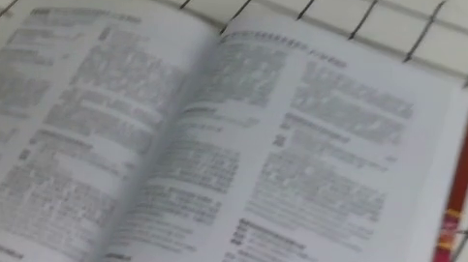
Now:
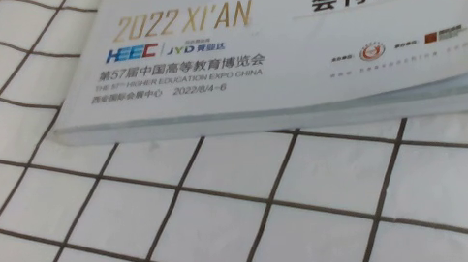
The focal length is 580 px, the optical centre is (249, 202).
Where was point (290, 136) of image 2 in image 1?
out of view
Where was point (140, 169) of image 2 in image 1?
out of view
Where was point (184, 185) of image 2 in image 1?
out of view
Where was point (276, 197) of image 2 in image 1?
out of view
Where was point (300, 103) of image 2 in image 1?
out of view
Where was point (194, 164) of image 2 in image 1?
out of view
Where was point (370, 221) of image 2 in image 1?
out of view
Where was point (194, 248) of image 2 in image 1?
out of view
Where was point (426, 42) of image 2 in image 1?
out of view
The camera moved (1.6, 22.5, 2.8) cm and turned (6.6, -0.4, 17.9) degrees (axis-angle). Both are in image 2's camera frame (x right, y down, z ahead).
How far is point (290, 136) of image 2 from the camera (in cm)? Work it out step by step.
Same point in image 1: out of view, so can't triangulate
Depth by eye ≈ 29.0 cm
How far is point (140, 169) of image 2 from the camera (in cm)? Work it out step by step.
Same point in image 1: out of view, so can't triangulate
Depth by eye ≈ 30.8 cm
